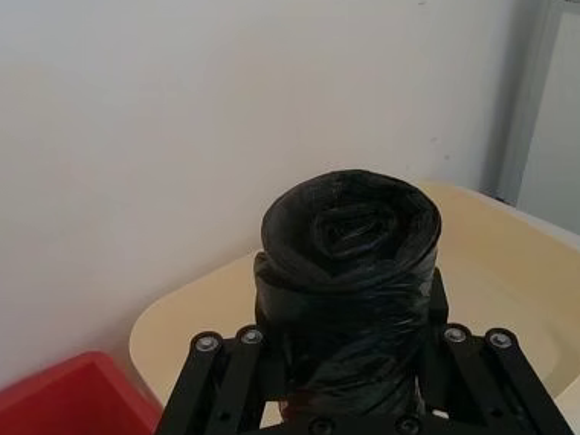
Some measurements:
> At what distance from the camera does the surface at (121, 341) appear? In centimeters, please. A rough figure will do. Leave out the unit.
47
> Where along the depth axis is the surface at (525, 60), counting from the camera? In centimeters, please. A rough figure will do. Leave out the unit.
80
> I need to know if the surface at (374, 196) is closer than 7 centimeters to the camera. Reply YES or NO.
NO
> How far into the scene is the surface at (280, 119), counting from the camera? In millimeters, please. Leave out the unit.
499
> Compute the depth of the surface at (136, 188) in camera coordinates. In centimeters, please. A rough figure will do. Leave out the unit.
42
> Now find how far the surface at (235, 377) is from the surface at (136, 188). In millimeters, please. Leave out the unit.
299
